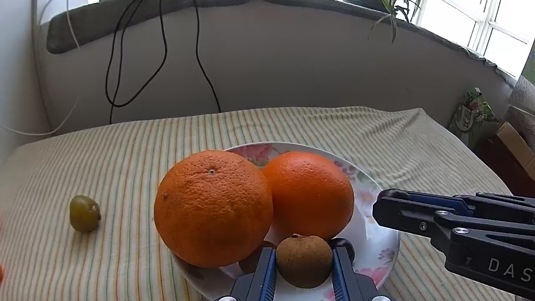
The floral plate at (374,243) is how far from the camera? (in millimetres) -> About 184 mm.
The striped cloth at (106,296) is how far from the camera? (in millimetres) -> About 130 mm.
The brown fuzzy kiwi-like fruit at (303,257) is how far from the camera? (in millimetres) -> About 108 mm.
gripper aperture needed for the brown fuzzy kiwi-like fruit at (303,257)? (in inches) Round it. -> My estimate is 1 in.
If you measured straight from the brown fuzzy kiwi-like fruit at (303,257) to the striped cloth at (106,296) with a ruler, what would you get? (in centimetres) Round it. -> It's about 15 cm.
